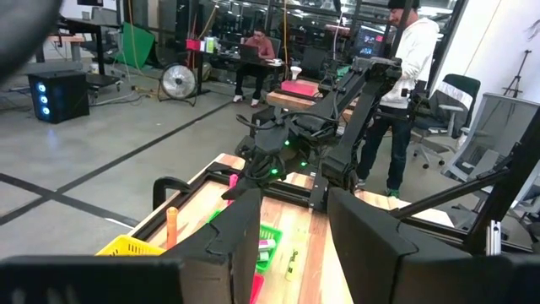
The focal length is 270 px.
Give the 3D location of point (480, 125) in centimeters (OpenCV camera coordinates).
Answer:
(151.4, -21.2, 195.9)

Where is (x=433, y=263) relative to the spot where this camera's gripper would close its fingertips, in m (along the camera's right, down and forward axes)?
(0.019, 0.001, -0.060)

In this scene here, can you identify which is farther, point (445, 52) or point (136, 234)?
point (445, 52)

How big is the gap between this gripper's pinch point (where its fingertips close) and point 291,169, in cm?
44.3

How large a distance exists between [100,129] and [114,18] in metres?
1.922

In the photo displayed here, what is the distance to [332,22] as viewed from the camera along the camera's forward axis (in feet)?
14.048

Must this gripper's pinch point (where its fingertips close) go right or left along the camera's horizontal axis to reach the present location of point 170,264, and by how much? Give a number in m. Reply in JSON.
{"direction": "left", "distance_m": 0.023}

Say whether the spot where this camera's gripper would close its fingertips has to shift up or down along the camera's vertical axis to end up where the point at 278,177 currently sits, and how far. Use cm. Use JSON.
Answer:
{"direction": "down", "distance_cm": 2.9}

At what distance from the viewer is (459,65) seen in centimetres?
394.6

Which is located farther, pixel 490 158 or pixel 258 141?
pixel 490 158

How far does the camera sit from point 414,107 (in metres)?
1.692

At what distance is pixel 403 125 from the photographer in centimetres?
198.5

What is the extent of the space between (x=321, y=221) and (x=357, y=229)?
65.7 cm

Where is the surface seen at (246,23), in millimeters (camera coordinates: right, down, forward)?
(-409, -2157, 4471)

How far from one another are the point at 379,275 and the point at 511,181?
72.7cm

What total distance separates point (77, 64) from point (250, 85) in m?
2.580

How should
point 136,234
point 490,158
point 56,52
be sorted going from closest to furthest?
point 136,234 < point 490,158 < point 56,52

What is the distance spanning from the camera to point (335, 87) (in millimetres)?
602

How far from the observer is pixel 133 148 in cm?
268.8

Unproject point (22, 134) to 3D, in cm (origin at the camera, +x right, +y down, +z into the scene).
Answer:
(-239.0, -19.1, 259.0)

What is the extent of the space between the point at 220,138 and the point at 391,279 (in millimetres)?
3206

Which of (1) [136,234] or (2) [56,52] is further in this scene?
(2) [56,52]

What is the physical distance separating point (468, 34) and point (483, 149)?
2774mm

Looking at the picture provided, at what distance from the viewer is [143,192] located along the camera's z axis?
82.14 inches

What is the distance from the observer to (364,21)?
3916 mm

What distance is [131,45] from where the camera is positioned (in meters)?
4.717

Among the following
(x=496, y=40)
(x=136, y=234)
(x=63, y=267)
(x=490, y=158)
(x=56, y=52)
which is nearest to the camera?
(x=63, y=267)
